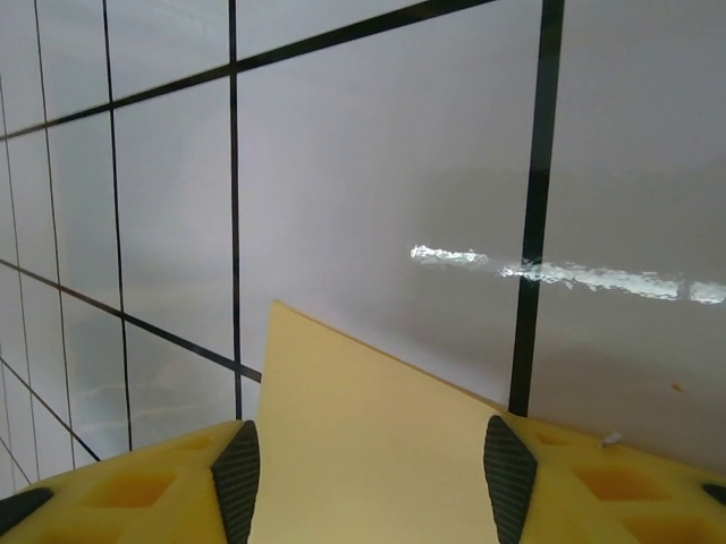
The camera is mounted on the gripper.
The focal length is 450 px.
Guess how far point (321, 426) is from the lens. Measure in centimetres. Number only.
13.2

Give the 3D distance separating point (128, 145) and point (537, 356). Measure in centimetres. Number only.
19.1

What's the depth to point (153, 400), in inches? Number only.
8.2

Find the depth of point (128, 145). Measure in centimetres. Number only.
19.7

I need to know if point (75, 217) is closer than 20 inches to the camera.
yes

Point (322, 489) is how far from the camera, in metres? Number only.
0.134

